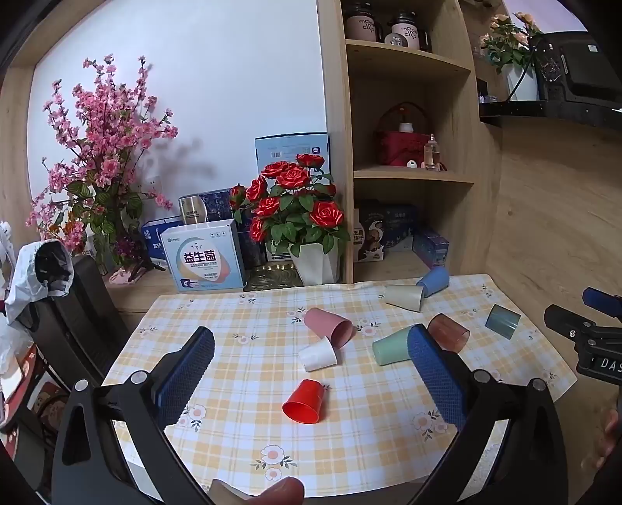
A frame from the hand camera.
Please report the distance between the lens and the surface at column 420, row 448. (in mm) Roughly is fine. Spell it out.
Two hundred seventy-six millimetres
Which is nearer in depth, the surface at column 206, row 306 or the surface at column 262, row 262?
The surface at column 206, row 306
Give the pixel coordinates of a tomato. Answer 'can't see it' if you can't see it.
can't see it
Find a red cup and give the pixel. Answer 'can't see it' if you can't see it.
column 305, row 402
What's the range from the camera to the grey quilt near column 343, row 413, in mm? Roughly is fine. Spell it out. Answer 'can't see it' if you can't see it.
can't see it
